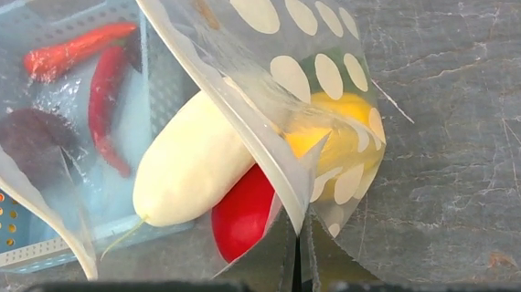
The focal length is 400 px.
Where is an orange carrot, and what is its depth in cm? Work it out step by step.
Location: (47, 61)
Edges: (27, 71), (127, 36)
Size in pixels = √((127 − 27)² + (71 − 36)²) = 106 px
Real size ≈ 12.4 cm
Depth = focal length × real size / size in pixels = 400 × 12.4 / 106 = 46.8 cm
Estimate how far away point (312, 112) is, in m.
0.184
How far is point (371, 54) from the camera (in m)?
0.392
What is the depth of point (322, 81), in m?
0.214
